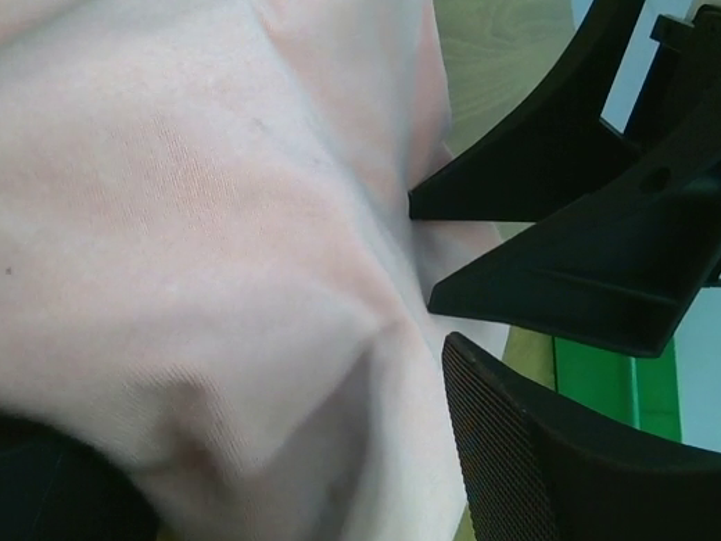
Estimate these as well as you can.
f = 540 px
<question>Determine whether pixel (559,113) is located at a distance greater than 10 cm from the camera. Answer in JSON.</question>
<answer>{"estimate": true}</answer>
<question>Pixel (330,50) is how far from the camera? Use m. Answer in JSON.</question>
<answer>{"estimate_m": 0.175}</answer>
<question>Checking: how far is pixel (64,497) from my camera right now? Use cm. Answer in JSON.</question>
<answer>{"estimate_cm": 8.0}</answer>
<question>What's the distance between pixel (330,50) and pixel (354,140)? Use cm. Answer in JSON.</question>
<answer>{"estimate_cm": 3.1}</answer>
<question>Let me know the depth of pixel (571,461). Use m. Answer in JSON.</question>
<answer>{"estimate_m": 0.070}</answer>
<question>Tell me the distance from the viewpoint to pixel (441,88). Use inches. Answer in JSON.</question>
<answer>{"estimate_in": 9.9}</answer>
